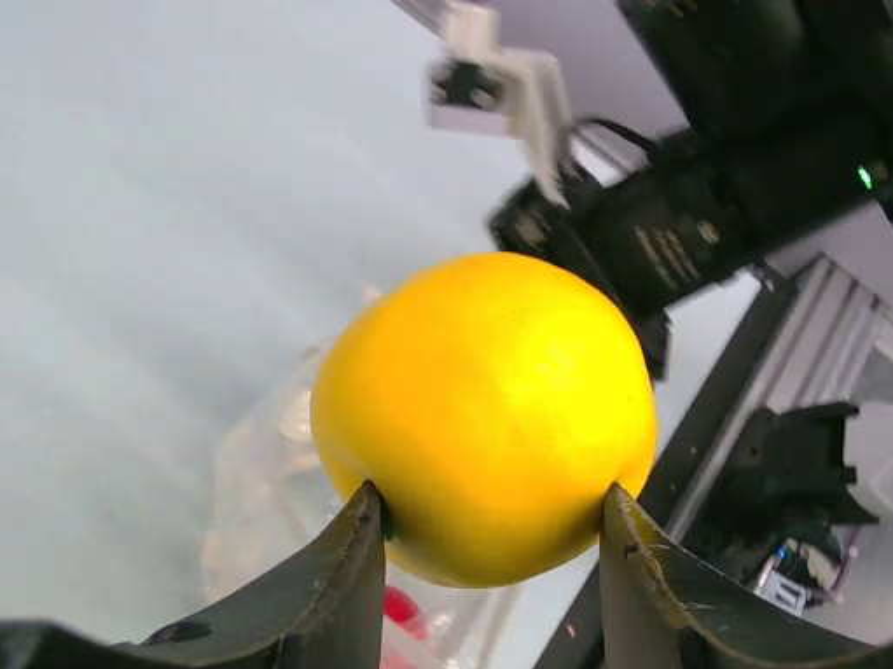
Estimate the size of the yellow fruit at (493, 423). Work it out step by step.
Real size ≈ 6.6 cm
Opposite edges: (399, 289), (583, 550)
Size in the image = √((583 − 399)² + (550 − 289)²) = 319 px
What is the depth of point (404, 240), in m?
0.580
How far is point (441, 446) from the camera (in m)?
0.125
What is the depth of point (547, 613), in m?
0.503
